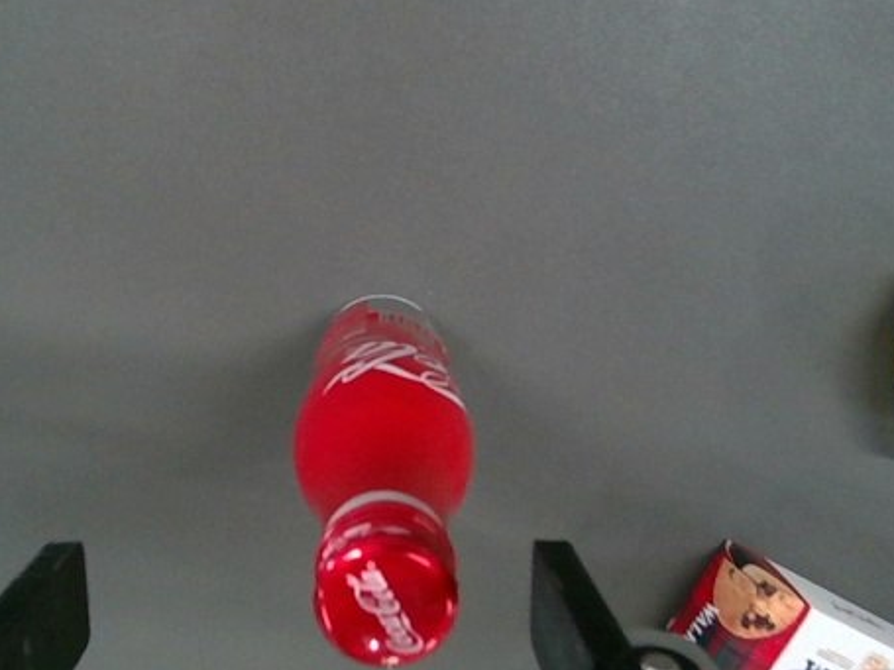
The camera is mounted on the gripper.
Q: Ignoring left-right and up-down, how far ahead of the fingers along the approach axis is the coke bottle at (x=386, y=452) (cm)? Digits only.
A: 3.4
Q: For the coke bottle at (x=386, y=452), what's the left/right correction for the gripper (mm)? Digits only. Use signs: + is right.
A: +19
